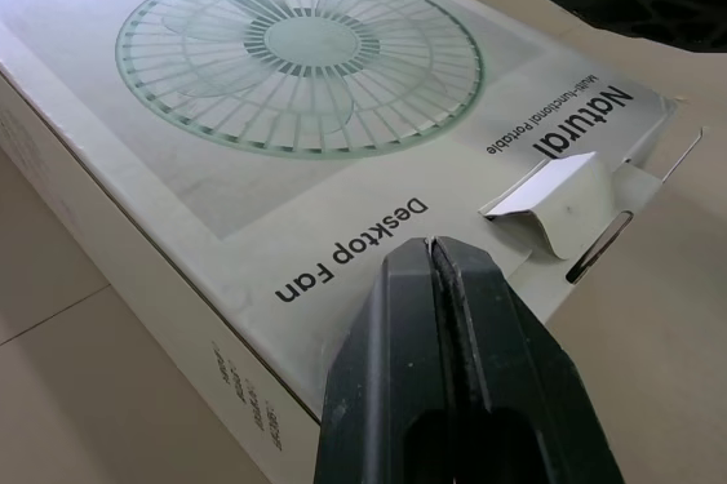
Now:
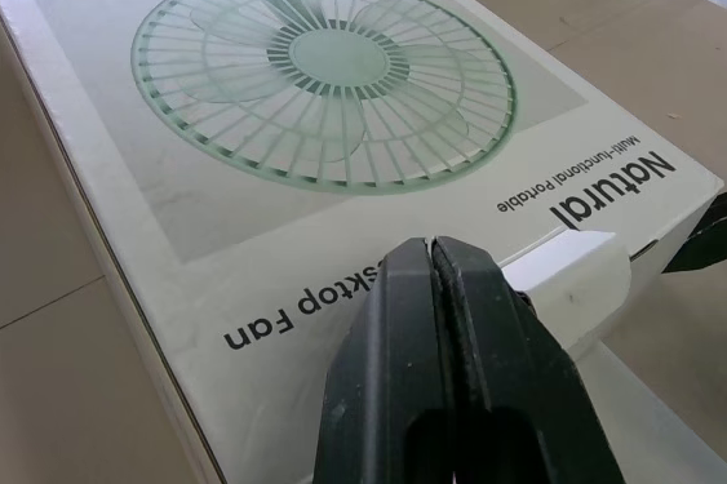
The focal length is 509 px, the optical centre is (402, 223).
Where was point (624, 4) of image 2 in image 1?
out of view
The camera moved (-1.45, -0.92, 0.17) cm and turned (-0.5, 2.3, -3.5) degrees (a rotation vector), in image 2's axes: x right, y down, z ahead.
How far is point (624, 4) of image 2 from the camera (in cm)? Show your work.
Match in image 1: out of view, so can't triangulate
Estimated depth ≈ 47.2 cm
